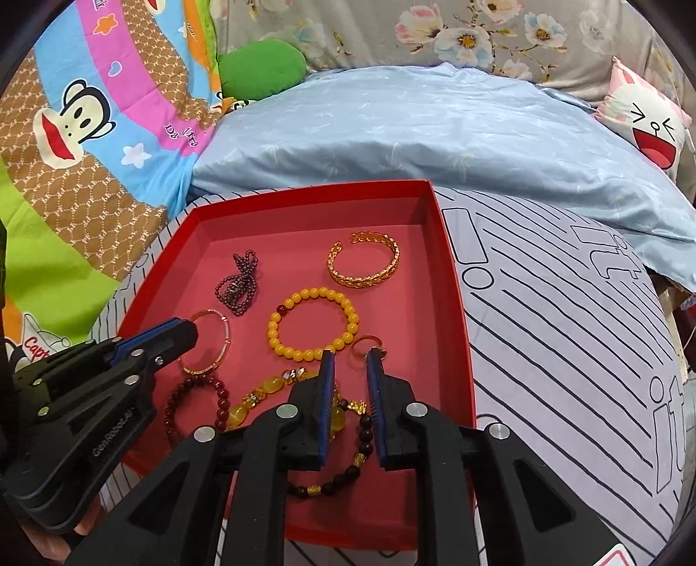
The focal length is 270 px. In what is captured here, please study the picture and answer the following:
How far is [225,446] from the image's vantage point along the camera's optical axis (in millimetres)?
66

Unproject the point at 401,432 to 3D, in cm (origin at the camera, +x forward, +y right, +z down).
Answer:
(7.1, 1.5, 4.1)

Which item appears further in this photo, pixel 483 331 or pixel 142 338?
pixel 483 331

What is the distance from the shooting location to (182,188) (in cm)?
37.9

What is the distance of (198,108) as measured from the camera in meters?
0.477

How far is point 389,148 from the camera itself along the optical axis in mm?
305

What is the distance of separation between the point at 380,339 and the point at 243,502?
142 mm

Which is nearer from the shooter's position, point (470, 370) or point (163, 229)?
point (470, 370)

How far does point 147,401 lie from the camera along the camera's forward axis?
0.081m

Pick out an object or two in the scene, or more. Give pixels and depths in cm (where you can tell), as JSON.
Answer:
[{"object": "pink cushion", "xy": [644, 126]}, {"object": "thin rose-gold bangle", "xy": [208, 342]}, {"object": "yellow bead bracelet", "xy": [313, 325]}, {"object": "striped grey pillow", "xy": [566, 331], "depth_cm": 15.2}, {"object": "yellow-and-dark stone bracelet", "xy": [270, 390]}, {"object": "red tray", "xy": [453, 305], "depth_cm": 14.1}]

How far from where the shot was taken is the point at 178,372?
17.9 centimetres

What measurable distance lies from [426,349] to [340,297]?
2.83 inches

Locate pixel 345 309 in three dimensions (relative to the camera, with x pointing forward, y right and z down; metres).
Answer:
(0.191, -0.003, 0.012)

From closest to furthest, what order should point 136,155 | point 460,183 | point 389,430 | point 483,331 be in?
1. point 389,430
2. point 483,331
3. point 460,183
4. point 136,155

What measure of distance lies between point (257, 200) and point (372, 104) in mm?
369

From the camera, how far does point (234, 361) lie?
182mm

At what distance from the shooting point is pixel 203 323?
207 millimetres

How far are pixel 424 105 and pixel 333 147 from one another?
24.4 centimetres
